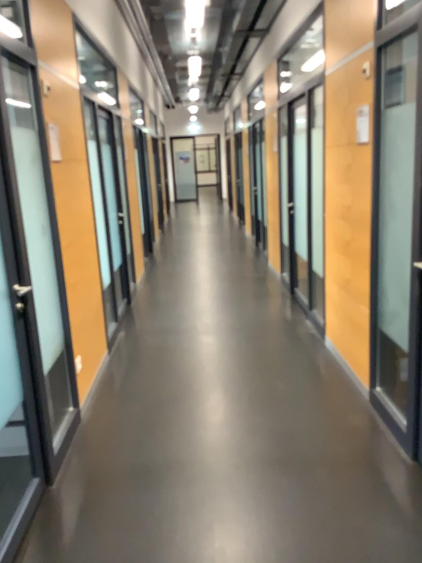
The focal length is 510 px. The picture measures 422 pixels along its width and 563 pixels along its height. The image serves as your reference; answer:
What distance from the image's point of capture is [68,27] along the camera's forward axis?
3459 mm

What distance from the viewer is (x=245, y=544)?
6.87 feet

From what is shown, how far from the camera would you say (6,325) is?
2187 millimetres

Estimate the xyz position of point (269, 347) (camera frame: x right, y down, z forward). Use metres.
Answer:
(0.48, 0.54, 4.24)

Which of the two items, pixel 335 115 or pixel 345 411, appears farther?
pixel 335 115

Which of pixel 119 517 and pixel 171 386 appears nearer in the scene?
pixel 119 517

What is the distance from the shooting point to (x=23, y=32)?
8.49 feet

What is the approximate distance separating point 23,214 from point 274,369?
7.00 feet

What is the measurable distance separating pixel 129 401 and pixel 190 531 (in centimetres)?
135

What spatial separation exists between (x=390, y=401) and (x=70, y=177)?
2.39 m

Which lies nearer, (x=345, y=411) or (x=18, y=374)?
(x=18, y=374)

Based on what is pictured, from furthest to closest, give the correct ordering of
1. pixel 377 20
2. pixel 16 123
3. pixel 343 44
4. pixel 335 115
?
pixel 335 115
pixel 343 44
pixel 377 20
pixel 16 123

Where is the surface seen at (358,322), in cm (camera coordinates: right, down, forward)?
(93, 26, 325)

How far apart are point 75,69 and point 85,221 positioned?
3.51ft

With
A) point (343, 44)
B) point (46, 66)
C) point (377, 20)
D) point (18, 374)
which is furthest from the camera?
point (343, 44)

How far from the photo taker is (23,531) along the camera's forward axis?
220 centimetres

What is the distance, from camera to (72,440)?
117 inches

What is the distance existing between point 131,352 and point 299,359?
4.55 feet

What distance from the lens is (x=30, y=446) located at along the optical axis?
237 cm

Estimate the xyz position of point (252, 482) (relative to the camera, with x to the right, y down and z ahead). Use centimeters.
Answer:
(20, 96, 248)

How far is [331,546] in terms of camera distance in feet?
6.78

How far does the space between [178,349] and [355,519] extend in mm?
2311

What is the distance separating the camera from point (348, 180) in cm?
337
